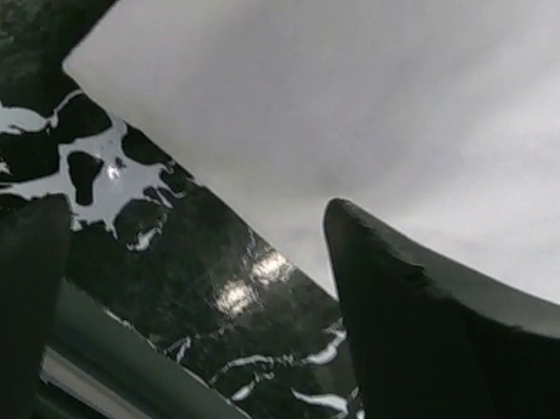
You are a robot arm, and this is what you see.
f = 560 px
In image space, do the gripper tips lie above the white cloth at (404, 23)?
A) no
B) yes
A)
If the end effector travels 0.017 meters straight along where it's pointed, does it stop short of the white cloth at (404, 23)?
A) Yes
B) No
A)
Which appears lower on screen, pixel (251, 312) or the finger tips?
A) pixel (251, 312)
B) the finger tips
A)
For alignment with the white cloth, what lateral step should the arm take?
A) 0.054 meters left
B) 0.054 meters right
B)
